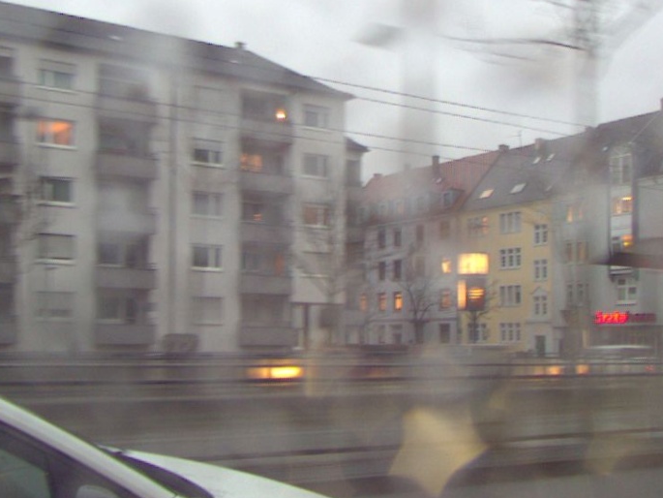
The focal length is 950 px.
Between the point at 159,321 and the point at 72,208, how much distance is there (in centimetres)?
692

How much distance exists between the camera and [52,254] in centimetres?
4409

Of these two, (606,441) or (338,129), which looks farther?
(338,129)

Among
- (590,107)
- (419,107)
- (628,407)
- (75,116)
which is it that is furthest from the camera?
(75,116)

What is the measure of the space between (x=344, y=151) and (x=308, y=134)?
11205 millimetres

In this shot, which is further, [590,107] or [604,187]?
[604,187]

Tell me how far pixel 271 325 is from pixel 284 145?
958cm

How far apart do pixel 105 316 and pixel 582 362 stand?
35.2m

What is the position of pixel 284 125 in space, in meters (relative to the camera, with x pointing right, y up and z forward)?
(-2.68, 6.39, 52.03)

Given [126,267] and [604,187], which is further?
[604,187]

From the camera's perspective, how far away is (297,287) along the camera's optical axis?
52.7m

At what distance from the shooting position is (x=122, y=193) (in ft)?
157

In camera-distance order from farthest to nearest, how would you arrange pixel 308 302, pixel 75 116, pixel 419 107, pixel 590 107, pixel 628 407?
pixel 308 302, pixel 75 116, pixel 590 107, pixel 628 407, pixel 419 107

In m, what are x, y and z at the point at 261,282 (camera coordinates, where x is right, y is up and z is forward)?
(-3.80, -1.72, 50.45)

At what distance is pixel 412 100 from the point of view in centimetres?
1063

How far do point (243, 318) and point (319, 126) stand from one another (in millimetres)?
11764

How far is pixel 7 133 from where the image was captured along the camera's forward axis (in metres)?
42.6

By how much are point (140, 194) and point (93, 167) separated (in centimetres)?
339

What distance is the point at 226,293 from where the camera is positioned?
163 ft

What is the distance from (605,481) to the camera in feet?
30.5

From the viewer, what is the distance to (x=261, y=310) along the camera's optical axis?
52.5 metres

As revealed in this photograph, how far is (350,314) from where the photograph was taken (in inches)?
2488

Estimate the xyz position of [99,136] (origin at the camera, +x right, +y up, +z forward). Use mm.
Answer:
(-11264, 5189, 45441)
